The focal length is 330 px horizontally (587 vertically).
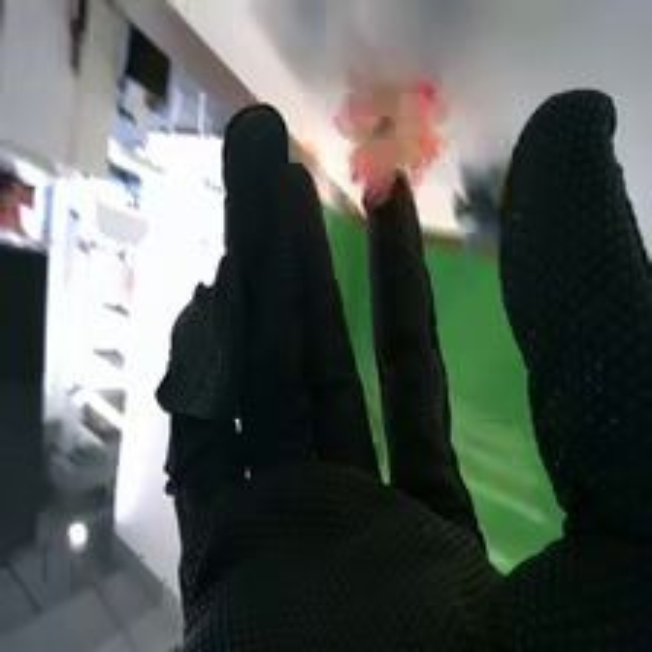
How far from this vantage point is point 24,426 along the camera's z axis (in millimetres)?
674

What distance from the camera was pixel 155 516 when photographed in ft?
10.272

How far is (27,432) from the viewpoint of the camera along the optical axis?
0.679m

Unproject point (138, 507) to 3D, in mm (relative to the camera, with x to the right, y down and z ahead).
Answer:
(-1889, 1027, 3229)

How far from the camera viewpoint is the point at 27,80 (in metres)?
1.402

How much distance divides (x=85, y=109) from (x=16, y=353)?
136.9cm

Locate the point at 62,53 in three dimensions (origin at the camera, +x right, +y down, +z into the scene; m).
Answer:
(-1.231, -0.701, 1.505)

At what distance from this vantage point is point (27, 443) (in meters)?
0.681

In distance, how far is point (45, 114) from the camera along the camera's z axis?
1.478 metres

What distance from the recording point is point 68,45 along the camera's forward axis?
1521 millimetres

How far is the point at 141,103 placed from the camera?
175.1 centimetres

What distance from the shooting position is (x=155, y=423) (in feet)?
10.302

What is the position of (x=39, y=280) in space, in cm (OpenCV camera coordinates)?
(-59.6, -4.9, 67.0)

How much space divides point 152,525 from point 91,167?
212.7 centimetres
